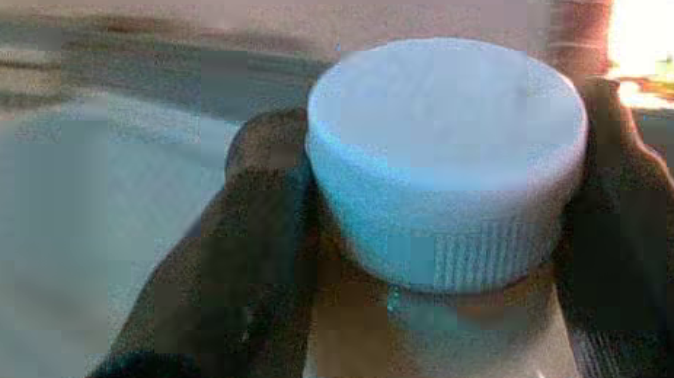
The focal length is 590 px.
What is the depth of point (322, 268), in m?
0.08
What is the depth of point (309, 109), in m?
0.08
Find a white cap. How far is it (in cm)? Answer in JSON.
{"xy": [444, 153], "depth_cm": 6.8}
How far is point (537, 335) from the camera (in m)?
0.08
